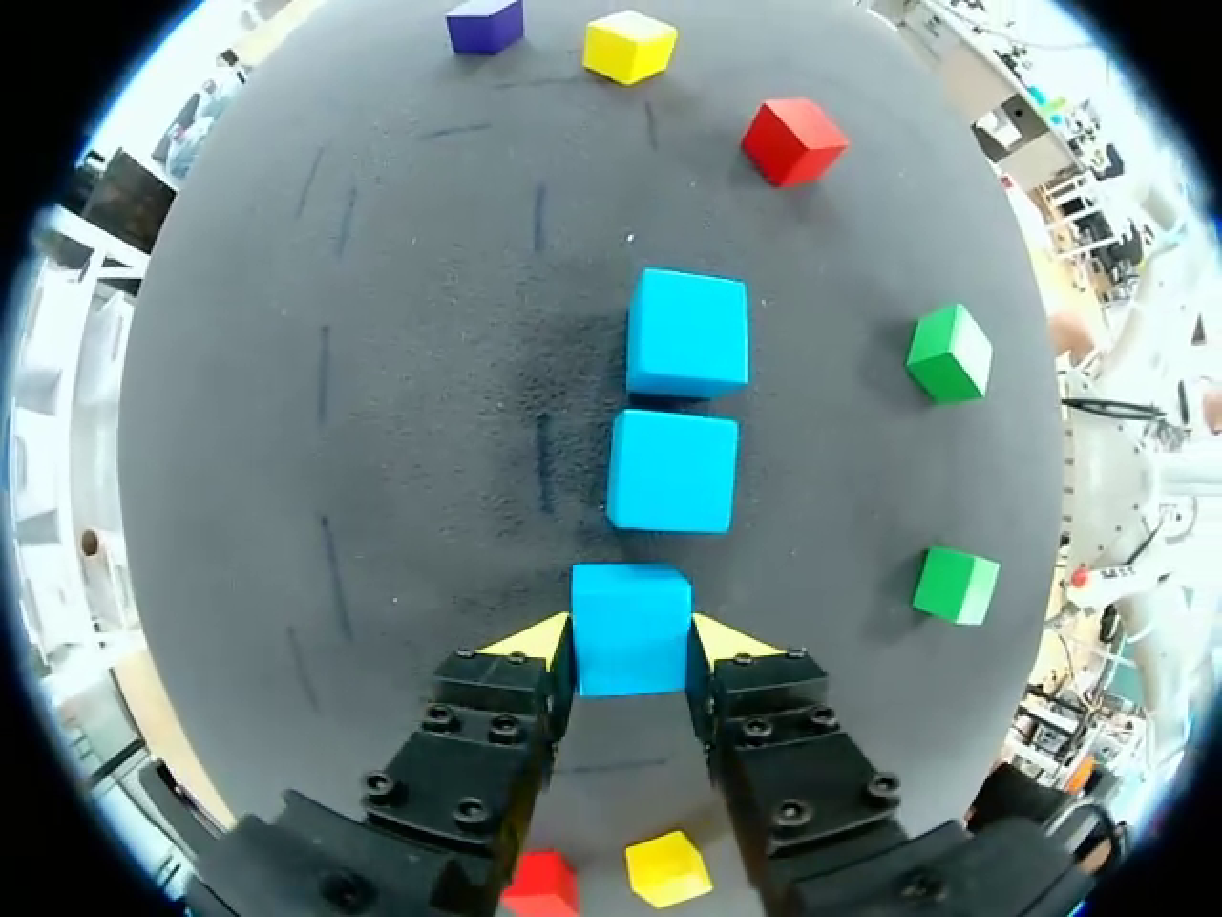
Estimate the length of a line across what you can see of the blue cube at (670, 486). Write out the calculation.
True size ~ 2.9 cm
Endpoints: (667, 530), (676, 415)
Size in pixels = sqrt((676 - 667)**2 + (530 - 415)**2) = 115 px
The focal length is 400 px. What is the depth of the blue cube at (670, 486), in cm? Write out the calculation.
Depth = focal length * true size / size in pixels = 400 * 2.9 / 115 = 10.1 cm
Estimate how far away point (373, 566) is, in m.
0.12
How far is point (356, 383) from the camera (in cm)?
11.5
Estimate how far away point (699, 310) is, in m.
0.10
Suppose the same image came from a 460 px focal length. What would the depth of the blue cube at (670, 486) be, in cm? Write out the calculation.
Depth = focal length * true size / size in pixels = 460 * 2.9 / 115 = 11.6 cm
